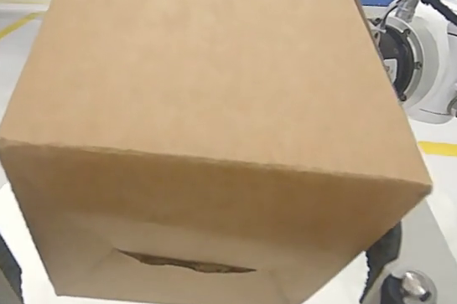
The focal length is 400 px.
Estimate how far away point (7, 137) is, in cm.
7.9
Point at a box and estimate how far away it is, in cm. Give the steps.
Location: (205, 136)
Endpoints: (7, 106), (414, 141)
Size in pixels = √((414 − 7)² + (141 − 106)²) = 409 px
True size ≈ 8.7 cm
Depth = focal length × true size ÷ size in pixels = 400 × 8.7 ÷ 409 = 8.5 cm
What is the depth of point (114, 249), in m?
0.110
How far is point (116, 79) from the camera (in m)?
0.091
